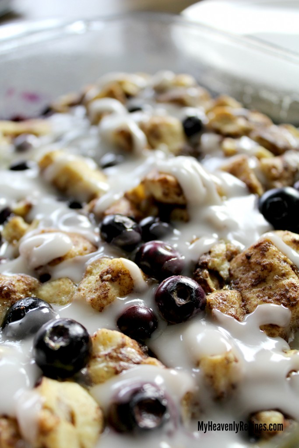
Query: Please estimate how far the dark blueberry at pixel <138, 410> lies from the baked bread cube at pixel <114, 355>. I need it in mm. Return JSON.
Result: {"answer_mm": 16}
Query: Need the dark blueberry at pixel <138, 410>'s length. I need it in mm. Return JSON.
Result: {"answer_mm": 14}
